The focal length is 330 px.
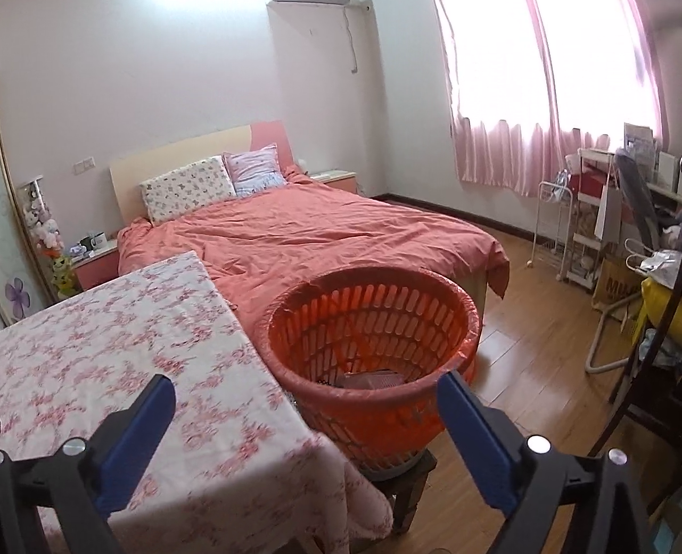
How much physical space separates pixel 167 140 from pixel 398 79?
7.224 ft

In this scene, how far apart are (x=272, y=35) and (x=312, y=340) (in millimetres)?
2956

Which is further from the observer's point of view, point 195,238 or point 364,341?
point 195,238

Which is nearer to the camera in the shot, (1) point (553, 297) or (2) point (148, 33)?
(1) point (553, 297)

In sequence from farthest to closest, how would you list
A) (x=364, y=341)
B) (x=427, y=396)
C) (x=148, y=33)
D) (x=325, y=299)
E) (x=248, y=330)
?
(x=148, y=33), (x=248, y=330), (x=364, y=341), (x=325, y=299), (x=427, y=396)

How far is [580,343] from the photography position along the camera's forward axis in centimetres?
123.6

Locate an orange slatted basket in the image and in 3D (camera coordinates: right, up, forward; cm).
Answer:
(370, 337), at (5.3, -10.5, 56.6)

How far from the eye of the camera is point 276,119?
2639mm

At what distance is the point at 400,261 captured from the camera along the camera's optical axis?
1.079 meters

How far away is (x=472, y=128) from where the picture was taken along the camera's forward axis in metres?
2.315

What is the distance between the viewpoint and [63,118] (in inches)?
63.36

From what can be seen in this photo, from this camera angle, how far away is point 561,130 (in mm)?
1663

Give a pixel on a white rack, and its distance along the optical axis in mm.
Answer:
[557,229], 1964 mm

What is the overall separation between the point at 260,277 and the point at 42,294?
219.6 cm

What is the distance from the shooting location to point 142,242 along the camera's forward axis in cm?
174.2

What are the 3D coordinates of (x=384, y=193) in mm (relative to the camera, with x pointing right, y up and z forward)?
(488, 921, 3548)

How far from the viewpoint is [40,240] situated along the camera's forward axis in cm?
166.4

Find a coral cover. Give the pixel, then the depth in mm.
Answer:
(320, 232), 1446 mm

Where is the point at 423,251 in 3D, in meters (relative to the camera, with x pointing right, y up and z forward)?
(0.294, 0.092, 1.140)

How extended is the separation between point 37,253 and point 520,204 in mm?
3809
